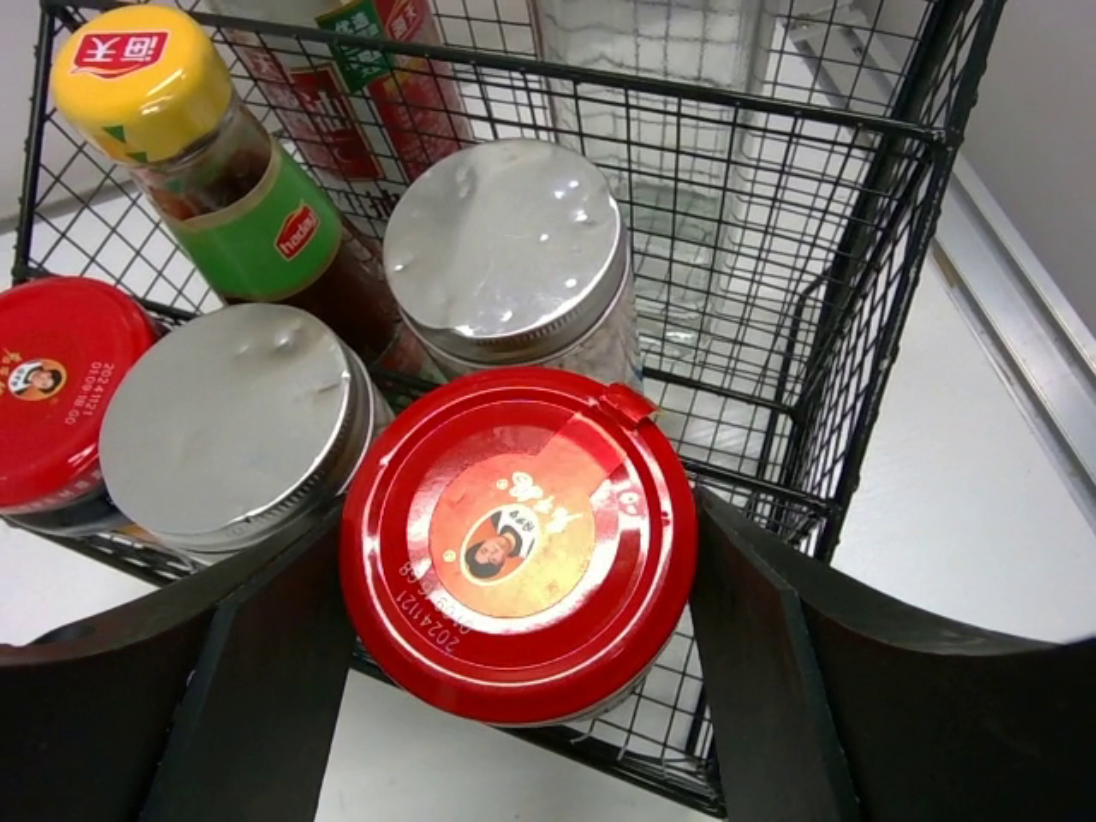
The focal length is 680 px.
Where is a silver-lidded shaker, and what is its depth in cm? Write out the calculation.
Position in the image: (507, 256)
Endpoints: (386, 263), (629, 263)
Span in the image = 629 - 386 = 243 px
Real span ≈ 5.6 cm
Distance from the camera = focal length × real span / span in the image = 680 × 5.6 / 243 = 15.7 cm
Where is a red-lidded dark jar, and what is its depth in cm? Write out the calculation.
Position in the image: (74, 333)
Endpoints: (78, 278), (78, 535)
Span in the image = 535 - 278 = 257 px
Real span ≈ 6.9 cm
Distance from the camera = focal length × real span / span in the image = 680 × 6.9 / 257 = 18.3 cm
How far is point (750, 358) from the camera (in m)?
0.326
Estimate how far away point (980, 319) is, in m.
0.338
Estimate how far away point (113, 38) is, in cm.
13.6
